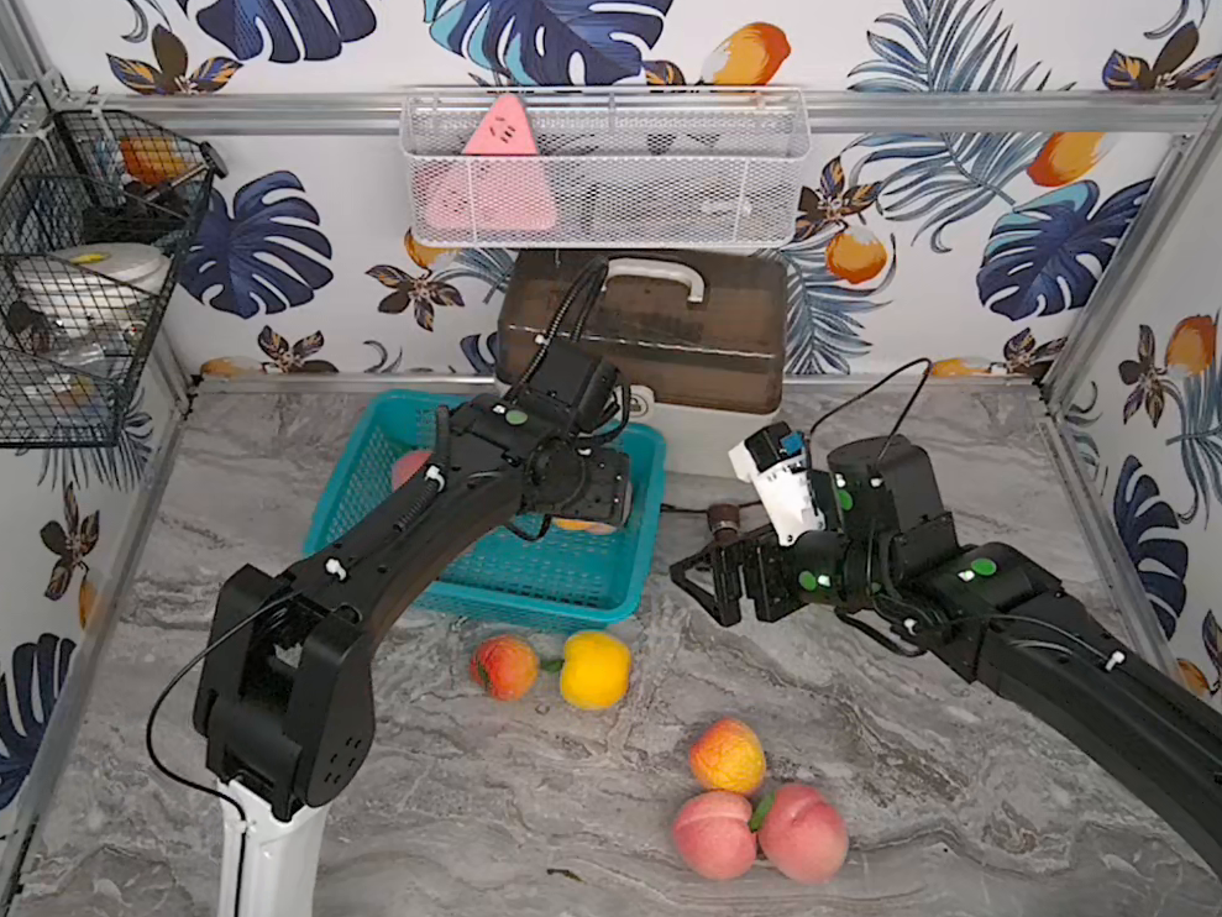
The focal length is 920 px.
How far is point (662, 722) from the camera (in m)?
0.941
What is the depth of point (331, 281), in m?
1.163
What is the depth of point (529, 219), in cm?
91.6
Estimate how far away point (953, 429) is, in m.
1.195
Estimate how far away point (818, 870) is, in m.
0.807
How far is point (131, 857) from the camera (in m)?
0.860
